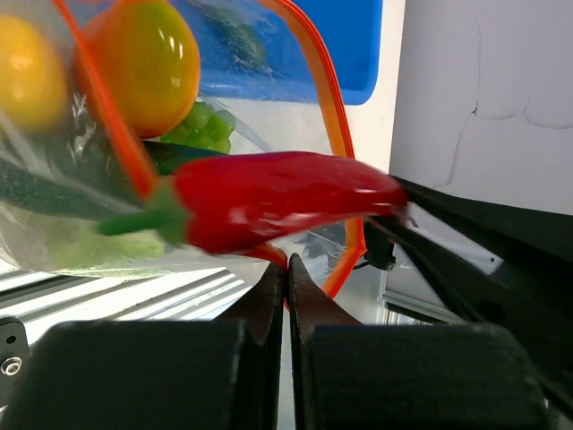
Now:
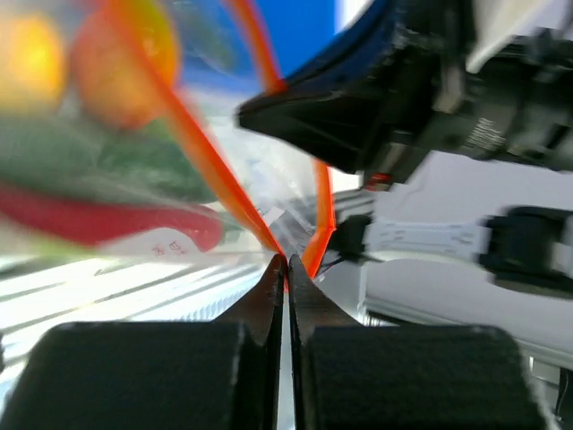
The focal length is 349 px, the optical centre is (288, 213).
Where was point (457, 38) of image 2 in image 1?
moved
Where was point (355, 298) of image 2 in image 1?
[376, 291]
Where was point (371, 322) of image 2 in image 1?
[388, 316]
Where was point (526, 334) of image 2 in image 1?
hidden
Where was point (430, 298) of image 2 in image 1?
hidden
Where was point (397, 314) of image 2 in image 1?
[418, 309]
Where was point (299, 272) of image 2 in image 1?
on the gripper
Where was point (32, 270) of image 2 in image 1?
[60, 286]
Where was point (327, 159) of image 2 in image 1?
moved
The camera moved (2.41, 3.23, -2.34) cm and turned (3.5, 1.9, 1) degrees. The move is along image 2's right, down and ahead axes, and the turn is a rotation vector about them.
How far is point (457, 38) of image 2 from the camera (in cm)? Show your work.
Same point in image 1: it moved, so can't triangulate
Depth ≈ 13.0 cm
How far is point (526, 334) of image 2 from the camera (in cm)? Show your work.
Same point in image 1: hidden, so can't triangulate
Depth ≈ 77.7 cm
